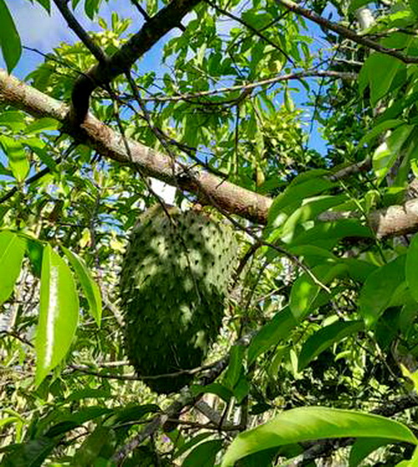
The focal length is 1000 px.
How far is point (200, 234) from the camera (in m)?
1.473
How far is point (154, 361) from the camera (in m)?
1.402
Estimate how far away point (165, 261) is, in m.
1.431
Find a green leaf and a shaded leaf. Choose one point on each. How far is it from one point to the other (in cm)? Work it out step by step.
Green leaf: pixel (55, 313), depth ~ 83.9 cm
Shaded leaf: pixel (380, 289), depth ~ 93.5 cm
Offset across the image ~ 29.0 cm
Depth offset = 93.5 - 83.9 = 9.6 cm
Total distance = sqrt(offset across the image**2 + depth offset**2) = sqrt(29.0**2 + 9.6**2) = 30.5 cm
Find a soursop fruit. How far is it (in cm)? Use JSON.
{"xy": [174, 291], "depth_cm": 140.9}
